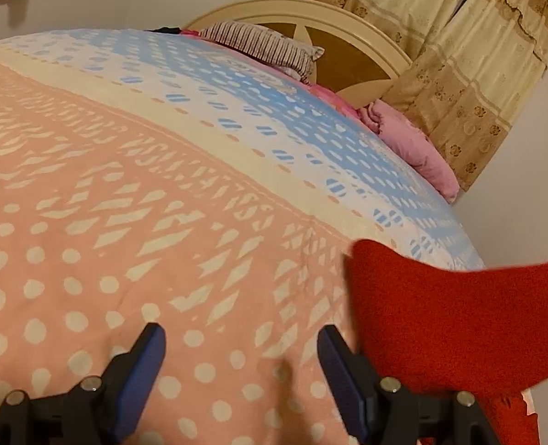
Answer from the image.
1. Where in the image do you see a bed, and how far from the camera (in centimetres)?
[63, 219], 12 cm
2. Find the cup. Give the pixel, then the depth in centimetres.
I can't find the cup in this picture.
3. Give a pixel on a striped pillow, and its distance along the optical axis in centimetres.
[264, 42], 120 cm
